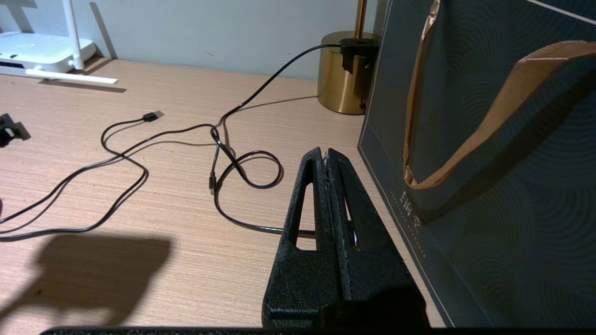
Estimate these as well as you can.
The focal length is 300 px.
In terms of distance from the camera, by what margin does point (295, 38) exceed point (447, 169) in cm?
40.3 cm.
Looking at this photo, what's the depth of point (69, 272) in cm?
30.3 cm.
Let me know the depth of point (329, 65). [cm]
51.6 cm.
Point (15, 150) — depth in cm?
43.9 cm.
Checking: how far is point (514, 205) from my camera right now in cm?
19.8 cm.
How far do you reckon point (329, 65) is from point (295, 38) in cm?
14.4 cm.
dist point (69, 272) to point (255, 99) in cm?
38.1 cm.
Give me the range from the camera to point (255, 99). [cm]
56.3 cm.
